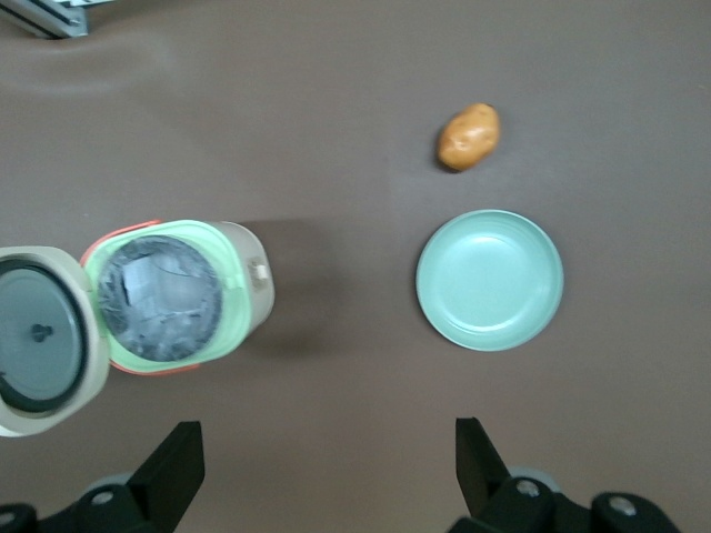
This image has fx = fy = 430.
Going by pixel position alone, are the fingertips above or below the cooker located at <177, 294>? below
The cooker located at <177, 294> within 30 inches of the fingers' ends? yes
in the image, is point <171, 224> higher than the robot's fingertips yes
